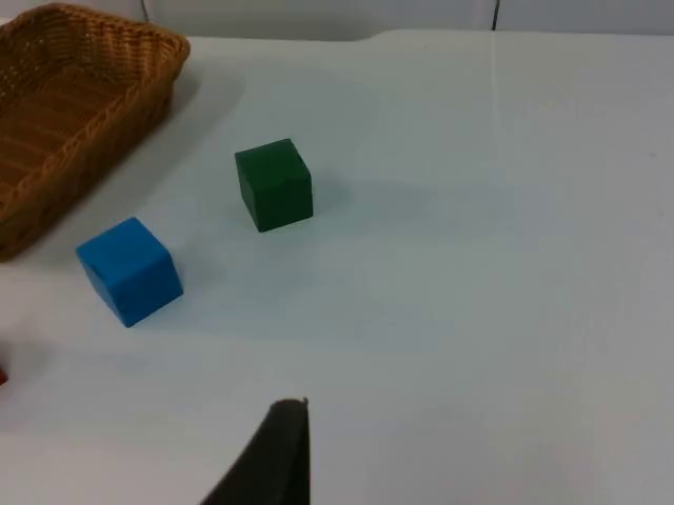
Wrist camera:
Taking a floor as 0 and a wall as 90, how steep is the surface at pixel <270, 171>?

approximately 1 deg

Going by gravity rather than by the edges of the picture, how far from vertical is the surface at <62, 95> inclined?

approximately 89 deg

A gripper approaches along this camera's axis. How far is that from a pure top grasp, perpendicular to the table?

approximately 41 deg

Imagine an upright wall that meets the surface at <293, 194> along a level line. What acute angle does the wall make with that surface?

approximately 2 deg

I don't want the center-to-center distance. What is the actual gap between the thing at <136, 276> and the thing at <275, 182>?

approximately 77 mm

